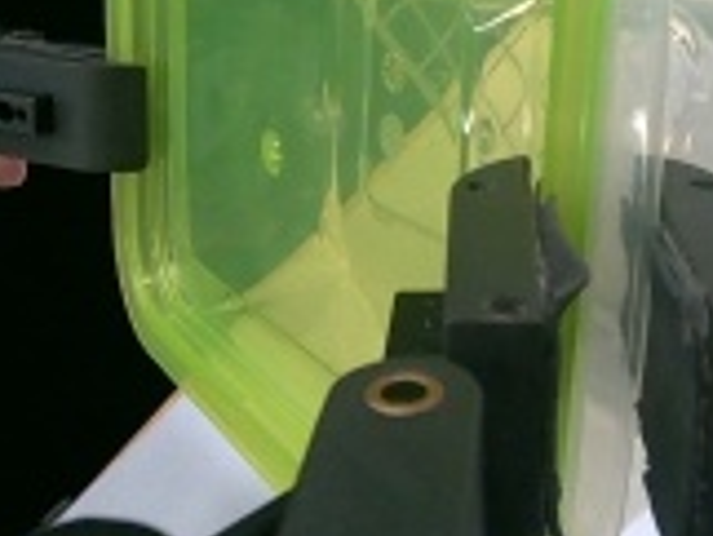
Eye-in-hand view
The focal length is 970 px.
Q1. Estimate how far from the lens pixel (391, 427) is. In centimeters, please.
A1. 6.7 cm

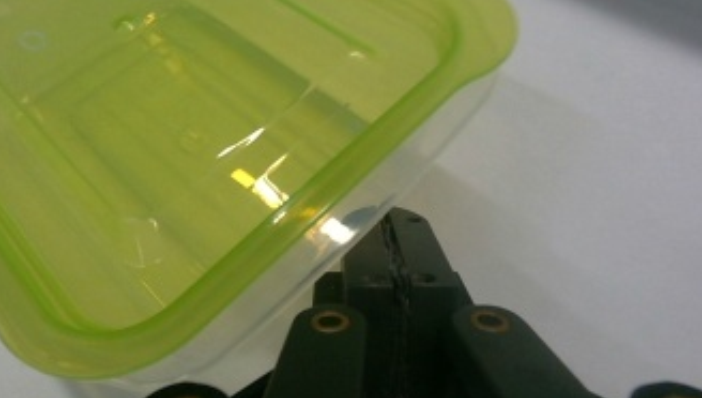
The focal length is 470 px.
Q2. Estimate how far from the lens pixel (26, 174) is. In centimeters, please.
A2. 14.9 cm

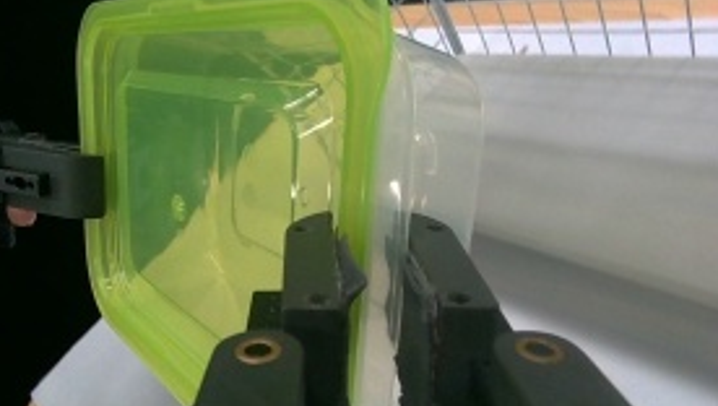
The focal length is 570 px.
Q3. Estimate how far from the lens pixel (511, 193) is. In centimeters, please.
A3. 36.9 cm

